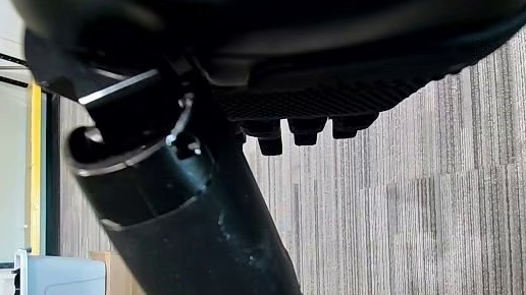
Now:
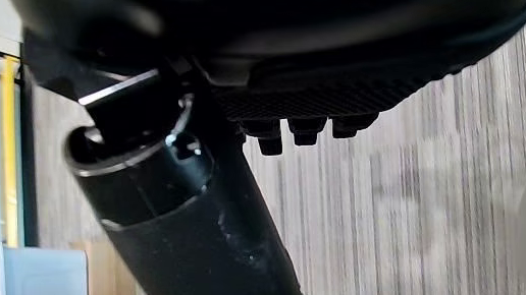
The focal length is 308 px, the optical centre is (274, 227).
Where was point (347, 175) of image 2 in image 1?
[363, 204]
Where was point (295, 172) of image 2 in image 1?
[311, 197]
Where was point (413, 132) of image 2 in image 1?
[431, 167]
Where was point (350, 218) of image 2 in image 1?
[365, 247]
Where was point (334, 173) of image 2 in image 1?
[351, 201]
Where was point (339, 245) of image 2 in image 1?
[354, 274]
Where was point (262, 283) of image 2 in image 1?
on the gripper
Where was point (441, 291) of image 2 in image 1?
out of view
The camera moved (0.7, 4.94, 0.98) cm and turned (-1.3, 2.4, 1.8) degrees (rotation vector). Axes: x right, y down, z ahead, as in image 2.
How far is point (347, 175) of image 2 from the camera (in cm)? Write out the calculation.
In image 1: (363, 204)
Lens distortion: small
With the camera's turn undone = (363, 204) rotated by (1.3, -2.4, -1.8) degrees = (348, 195)
Parallax in y = 195 − 175 = 20 px
Pixels from centre = 195 − 227 = -32 px
Depth = (focal length × move down − pixels from centre × move ahead) / parallax = (308 × 4.94 − (-32) × 0.98) / 20 = (1521.52 − (-31.36)) / 20 = 1552.88 / 20 = 77.6 cm
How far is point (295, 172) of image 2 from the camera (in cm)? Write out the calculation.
In image 1: (311, 197)
Lens distortion: small
With the camera's turn undone = (311, 197) rotated by (1.3, -2.4, -1.8) degrees = (297, 189)
Parallax in y = 189 − 172 = 17 px
Pixels from centre = 189 − 227 = -38 px
Depth = (focal length × move down − pixels from centre × move ahead) / parallax = (308 × 4.94 − (-38) × 0.98) / 17 = (1521.52 − (-37.24)) / 17 = 1558.76 / 17 = 91.7 cm
